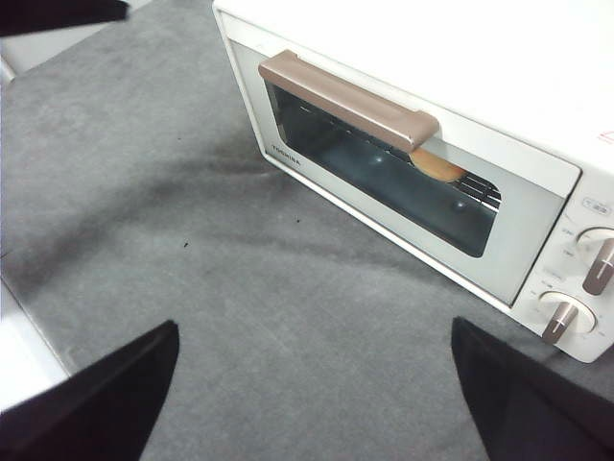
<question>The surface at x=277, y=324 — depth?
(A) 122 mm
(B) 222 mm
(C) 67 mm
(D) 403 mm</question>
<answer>(D)</answer>
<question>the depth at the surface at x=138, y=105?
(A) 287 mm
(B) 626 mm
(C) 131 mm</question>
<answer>(B)</answer>
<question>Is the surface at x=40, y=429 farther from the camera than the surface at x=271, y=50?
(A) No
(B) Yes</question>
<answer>(A)</answer>
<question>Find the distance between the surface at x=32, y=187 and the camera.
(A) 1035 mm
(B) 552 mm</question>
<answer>(B)</answer>
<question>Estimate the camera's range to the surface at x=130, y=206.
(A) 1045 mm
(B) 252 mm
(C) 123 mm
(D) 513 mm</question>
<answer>(D)</answer>
